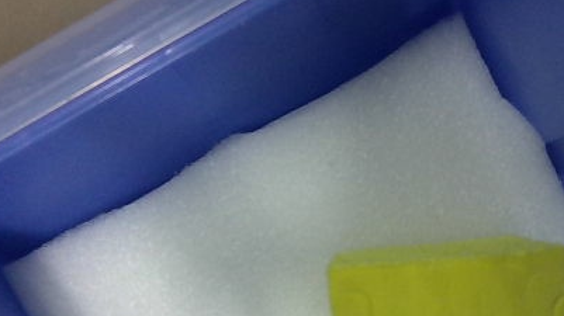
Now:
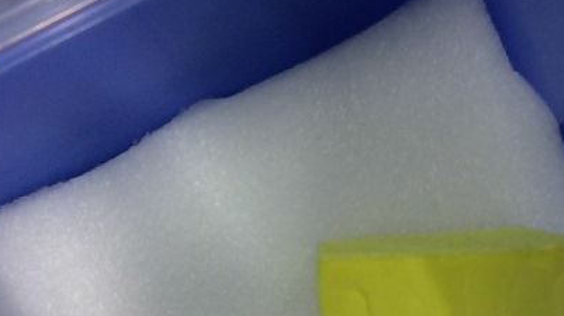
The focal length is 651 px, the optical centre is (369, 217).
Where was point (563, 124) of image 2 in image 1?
[548, 143]
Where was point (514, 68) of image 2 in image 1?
[502, 96]
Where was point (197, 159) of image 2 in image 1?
[229, 185]
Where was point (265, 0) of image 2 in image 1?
[282, 50]
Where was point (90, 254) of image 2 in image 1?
[141, 270]
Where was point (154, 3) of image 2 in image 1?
[189, 60]
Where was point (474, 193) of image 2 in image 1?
[472, 206]
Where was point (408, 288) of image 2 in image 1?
[404, 290]
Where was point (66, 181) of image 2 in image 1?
[120, 208]
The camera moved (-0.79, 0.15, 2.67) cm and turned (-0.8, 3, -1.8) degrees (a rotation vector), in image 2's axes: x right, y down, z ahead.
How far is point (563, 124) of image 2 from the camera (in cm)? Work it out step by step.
Match in image 1: (548, 143)
Lens distortion: small
Without the rotation = (548, 143) rotated by (0.8, -3, 1.8) degrees = (514, 140)
Disparity in x = 514 - 563 = -49 px
Pixels from centre = 514 - 369 = 145 px
Depth = (focal length · move right - pixels from centre · move ahead) / disparity = (651 · (-0.79) - 145 · 2.67) / (-49) = (-514.29 - 387.15) / (-49) = -901.44 / (-49) = 18.4 cm
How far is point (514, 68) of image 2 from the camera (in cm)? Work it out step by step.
Match in image 1: (502, 96)
Lens distortion: small
Without the rotation = (502, 96) rotated by (0.8, -3, 1.8) degrees = (471, 91)
Disparity in x = 471 - 514 = -43 px
Pixels from centre = 471 - 369 = 102 px
Depth = (focal length · move right - pixels from centre · move ahead) / disparity = (651 · (-0.79) - 102 · 2.67) / (-43) = (-514.29 - 272.34) / (-43) = -786.63 / (-43) = 18.3 cm
